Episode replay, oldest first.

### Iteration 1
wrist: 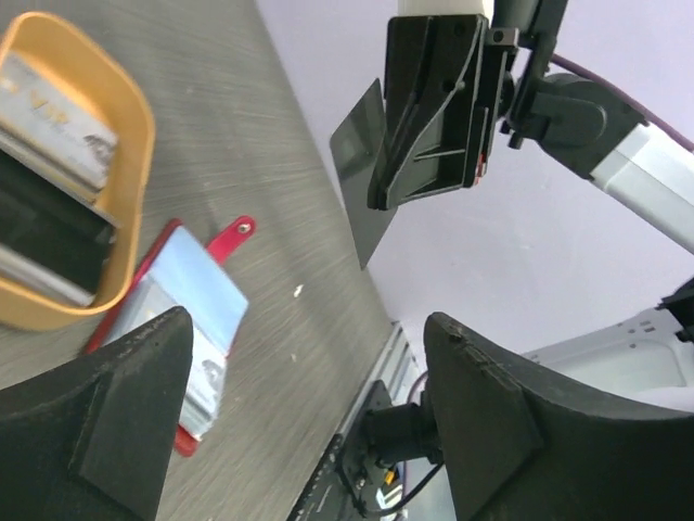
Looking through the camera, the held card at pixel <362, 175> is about 26.9 cm away.
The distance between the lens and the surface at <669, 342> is 42.2 cm.
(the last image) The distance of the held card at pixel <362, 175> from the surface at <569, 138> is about 17.8 cm.

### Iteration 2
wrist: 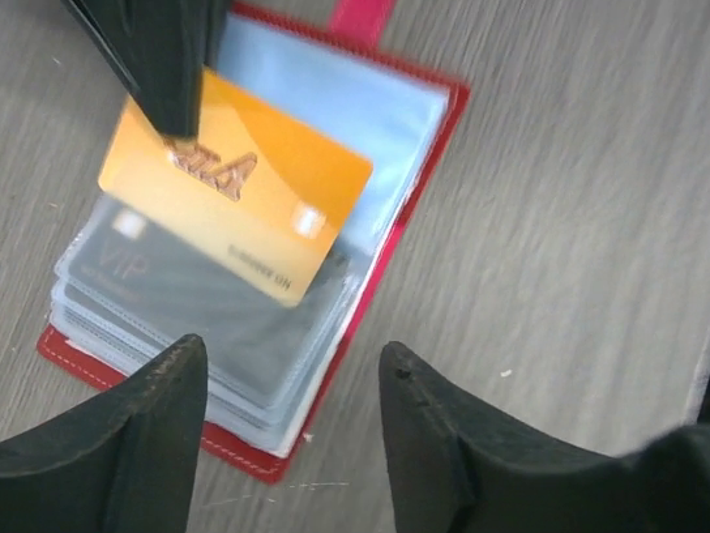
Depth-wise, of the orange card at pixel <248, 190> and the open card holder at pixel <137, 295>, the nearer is the orange card.
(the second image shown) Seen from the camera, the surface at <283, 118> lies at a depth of 17.3 cm.
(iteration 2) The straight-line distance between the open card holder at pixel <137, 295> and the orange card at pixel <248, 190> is 6.6 cm.
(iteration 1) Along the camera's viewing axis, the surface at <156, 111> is 41.2 cm out.
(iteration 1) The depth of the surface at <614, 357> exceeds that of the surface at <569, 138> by 8.8 cm.
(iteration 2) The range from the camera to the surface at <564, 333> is 19.6 cm.
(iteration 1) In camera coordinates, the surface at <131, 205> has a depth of 28.9 cm.
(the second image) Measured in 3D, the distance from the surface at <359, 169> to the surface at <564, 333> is 9.0 cm.
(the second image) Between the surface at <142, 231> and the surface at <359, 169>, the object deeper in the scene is the surface at <142, 231>.
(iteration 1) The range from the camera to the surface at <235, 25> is 65.6 cm.
